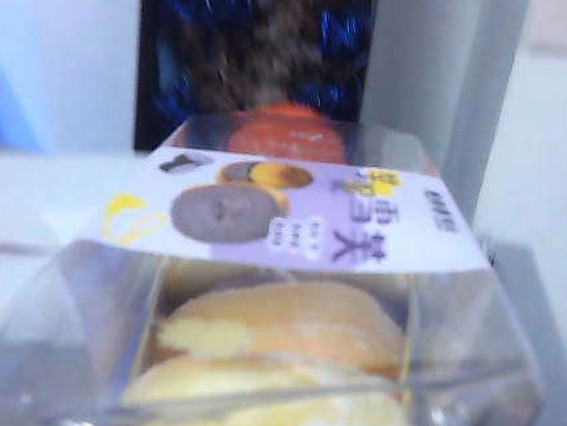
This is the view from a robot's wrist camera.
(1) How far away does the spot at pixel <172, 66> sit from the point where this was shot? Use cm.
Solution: 58 cm.
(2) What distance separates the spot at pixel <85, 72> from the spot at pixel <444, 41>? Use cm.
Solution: 42 cm.
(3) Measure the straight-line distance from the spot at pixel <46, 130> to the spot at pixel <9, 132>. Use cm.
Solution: 5 cm.
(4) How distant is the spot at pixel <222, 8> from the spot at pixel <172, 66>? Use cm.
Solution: 7 cm.
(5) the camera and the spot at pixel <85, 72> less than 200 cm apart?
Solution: Yes.
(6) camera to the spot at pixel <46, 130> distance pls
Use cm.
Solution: 77 cm.
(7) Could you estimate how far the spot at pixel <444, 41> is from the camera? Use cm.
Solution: 65 cm.
